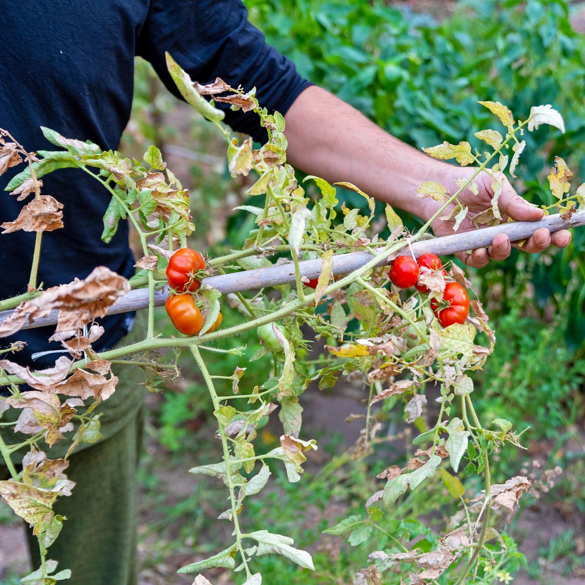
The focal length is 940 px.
The curled dry leaf seen at (46, 412) appears at a camera distance of one hundred six centimetres.
The distance from the camera to the spot at (59, 408) comes out to one hundred six centimetres.
A string stretched from the green leaf seen at (44, 166) to the red ripe tomato seen at (455, 304) would measure fifty-three centimetres.
Straight-line distance, the curled dry leaf seen at (46, 412) to the cluster of red tomatoes seen at (186, 286): twenty-one centimetres.
